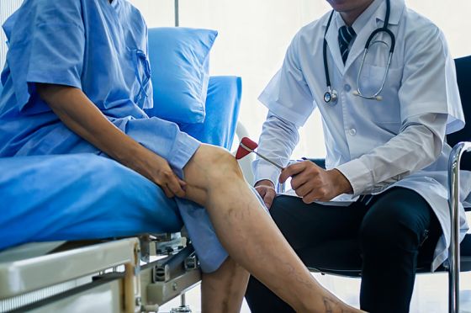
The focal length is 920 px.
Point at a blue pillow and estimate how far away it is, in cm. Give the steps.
Position in the image: (180, 72)
Edges: (178, 122), (181, 28)
Size in pixels = sqrt((181 - 178)^2 + (122 - 28)^2) = 94 px
Real size ≈ 34.7 cm
Distance from the camera = focal length * real size / size in pixels = 920 * 34.7 / 94 = 339.6 cm
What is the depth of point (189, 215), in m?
2.427
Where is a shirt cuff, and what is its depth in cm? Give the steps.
Position in the image: (357, 175)
Edges: (346, 162), (367, 188)
Size in pixels = sqrt((367 - 346)^2 + (188 - 162)^2) = 33 px
Real size ≈ 9.7 cm
Distance from the camera = focal length * real size / size in pixels = 920 * 9.7 / 33 = 270.4 cm
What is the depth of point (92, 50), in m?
2.489
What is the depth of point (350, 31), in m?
3.032
